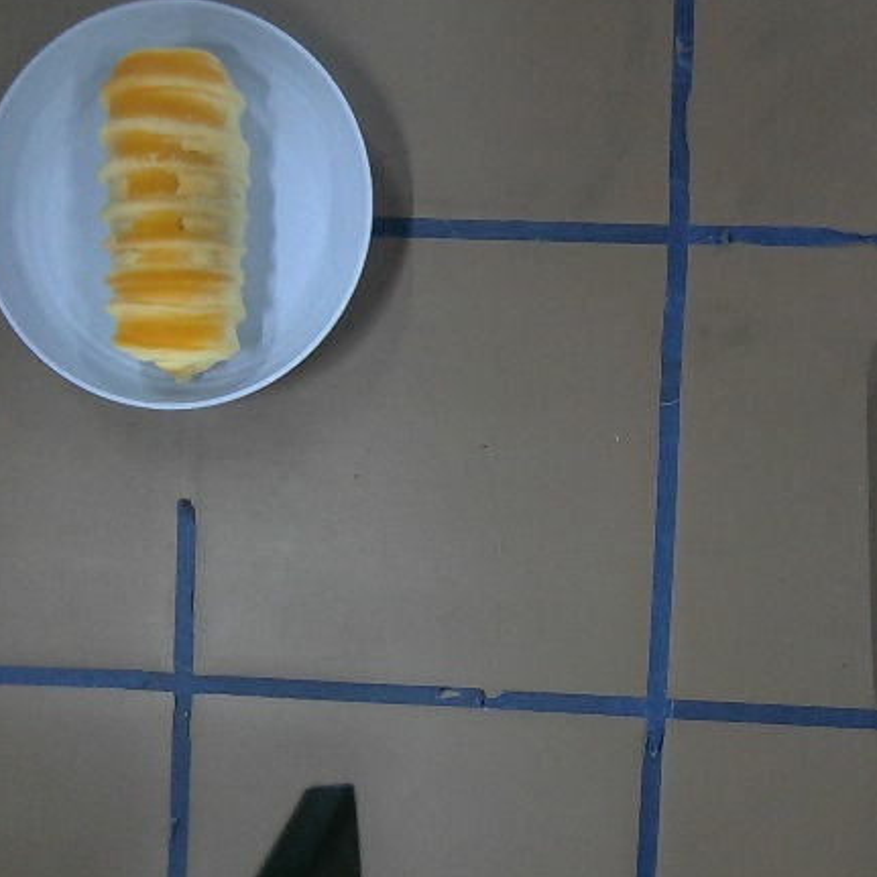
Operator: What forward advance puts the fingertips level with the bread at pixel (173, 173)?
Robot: approximately 0.297 m
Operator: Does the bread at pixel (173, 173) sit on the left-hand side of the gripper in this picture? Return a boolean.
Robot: true
